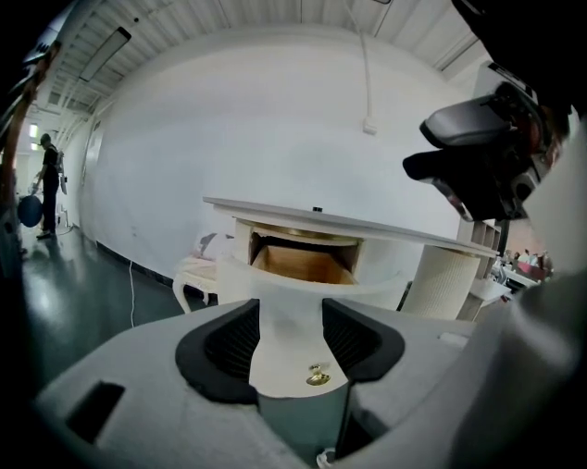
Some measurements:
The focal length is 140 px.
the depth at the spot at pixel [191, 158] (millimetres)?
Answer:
About 741 millimetres.
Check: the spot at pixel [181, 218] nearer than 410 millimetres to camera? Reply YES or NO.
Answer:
NO.
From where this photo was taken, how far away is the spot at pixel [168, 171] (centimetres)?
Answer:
75.8 centimetres, roughly.
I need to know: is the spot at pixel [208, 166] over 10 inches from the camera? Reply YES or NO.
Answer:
YES.
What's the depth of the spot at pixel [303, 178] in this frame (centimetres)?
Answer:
I'd say 74.8 centimetres.
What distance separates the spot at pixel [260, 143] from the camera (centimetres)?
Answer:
Its depth is about 71.9 centimetres.
